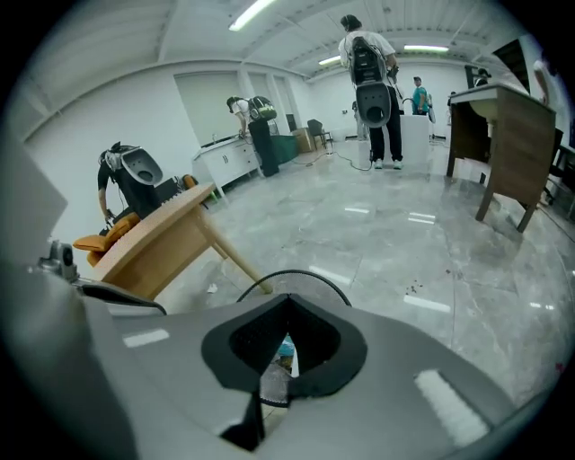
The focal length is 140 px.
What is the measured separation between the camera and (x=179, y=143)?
1.623m

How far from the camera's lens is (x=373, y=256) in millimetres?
510

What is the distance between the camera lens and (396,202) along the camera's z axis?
2.413 feet

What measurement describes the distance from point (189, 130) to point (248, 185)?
1.478 m

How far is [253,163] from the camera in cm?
236.4

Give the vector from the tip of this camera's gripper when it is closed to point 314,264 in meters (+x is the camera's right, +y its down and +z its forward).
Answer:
(0.110, 0.112, 0.466)

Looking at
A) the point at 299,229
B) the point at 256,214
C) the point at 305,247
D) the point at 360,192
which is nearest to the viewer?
the point at 305,247

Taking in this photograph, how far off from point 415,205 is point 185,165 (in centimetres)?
292.1

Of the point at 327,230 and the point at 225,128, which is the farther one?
the point at 225,128

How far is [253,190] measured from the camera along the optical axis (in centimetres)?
177.1

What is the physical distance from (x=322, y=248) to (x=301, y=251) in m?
0.106

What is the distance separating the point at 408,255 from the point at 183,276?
4.193 feet

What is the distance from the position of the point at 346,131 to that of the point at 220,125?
4032mm

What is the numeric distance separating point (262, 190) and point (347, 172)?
102.4cm

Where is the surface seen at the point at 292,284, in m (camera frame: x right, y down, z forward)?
(0.008, 0.235, 0.527)

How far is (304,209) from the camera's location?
0.975 m

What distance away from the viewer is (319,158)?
91.50 inches

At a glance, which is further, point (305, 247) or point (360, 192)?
point (360, 192)

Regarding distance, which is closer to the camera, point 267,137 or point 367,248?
point 367,248

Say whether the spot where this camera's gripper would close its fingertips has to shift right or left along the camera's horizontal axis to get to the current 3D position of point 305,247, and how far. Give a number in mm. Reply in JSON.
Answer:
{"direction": "right", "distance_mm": 80}

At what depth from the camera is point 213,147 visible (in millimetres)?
1701

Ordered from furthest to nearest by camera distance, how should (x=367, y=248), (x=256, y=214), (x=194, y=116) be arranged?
(x=194, y=116), (x=256, y=214), (x=367, y=248)

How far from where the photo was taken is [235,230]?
39.98 inches

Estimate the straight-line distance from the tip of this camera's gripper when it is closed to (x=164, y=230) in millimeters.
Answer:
290

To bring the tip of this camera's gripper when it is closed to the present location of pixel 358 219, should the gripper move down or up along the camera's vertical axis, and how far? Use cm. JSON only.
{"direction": "up", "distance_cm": 9.4}

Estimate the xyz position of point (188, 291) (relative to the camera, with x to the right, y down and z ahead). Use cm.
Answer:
(-59.8, 37.8, 63.4)

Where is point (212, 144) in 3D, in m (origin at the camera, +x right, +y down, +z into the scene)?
(-1.515, -1.609, 2.169)
